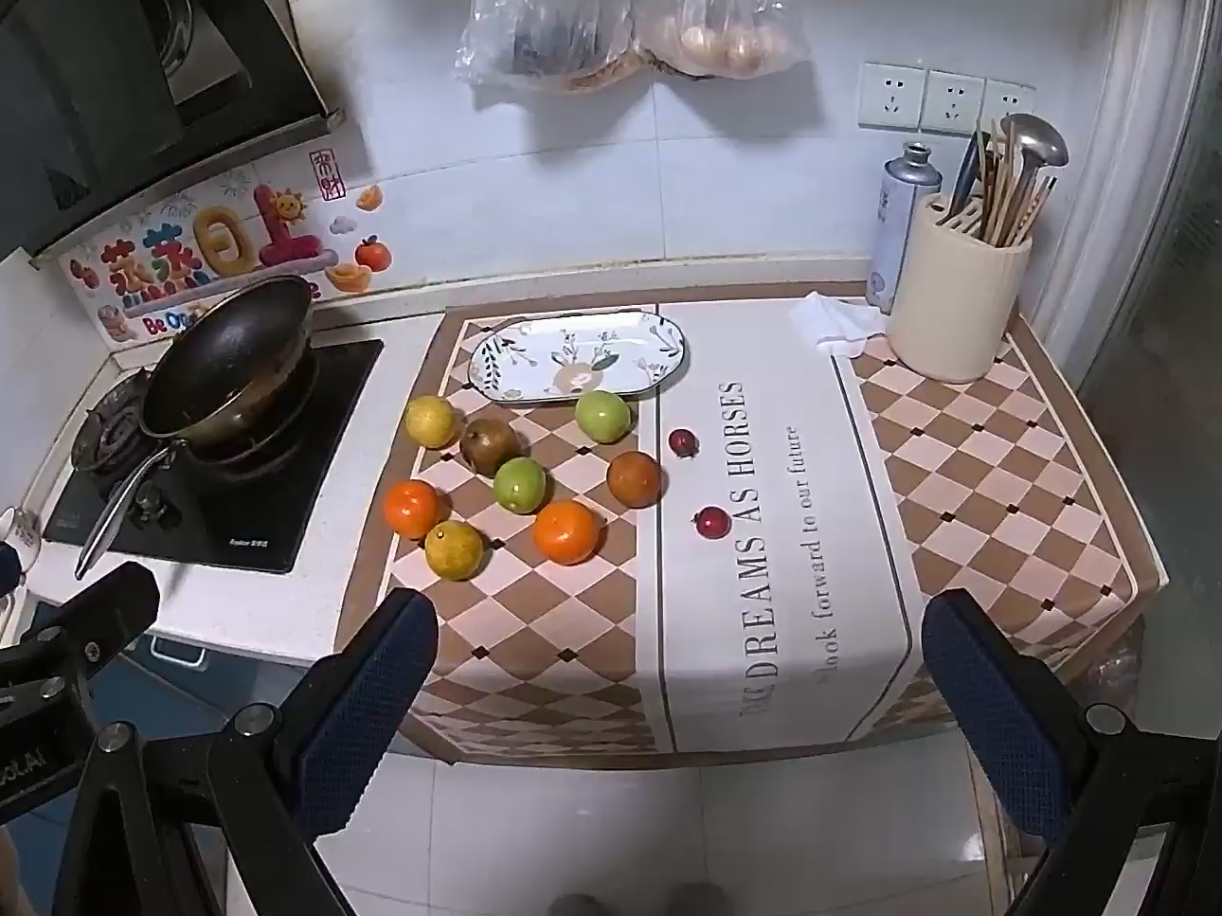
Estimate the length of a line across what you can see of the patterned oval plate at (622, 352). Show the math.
Physical size ~ 28.2 cm
Edges: (469, 365), (685, 348)
Apparent size = sqrt((685 - 469)**2 + (365 - 348)**2) = 217 px
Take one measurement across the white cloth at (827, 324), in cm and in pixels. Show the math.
Physical size ~ 11.5 cm
Edges: (791, 315), (872, 336)
Apparent size = sqrt((872 - 791)**2 + (336 - 315)**2) = 84 px
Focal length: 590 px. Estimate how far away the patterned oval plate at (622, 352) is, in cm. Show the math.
Distance = focal length * physical size / apparent size = 590 * 28.2 / 217 = 76.7 cm
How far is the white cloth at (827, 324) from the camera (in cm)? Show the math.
Distance = focal length * physical size / apparent size = 590 * 11.5 / 84 = 80.8 cm
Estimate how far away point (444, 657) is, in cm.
48.3
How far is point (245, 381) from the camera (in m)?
0.68
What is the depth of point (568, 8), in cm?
47.2
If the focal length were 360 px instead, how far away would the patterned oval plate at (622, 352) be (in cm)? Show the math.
Distance = focal length * physical size / apparent size = 360 * 28.2 / 217 = 46.8 cm
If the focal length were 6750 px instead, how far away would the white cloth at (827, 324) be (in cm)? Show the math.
Distance = focal length * physical size / apparent size = 6750 * 11.5 / 84 = 924.1 cm
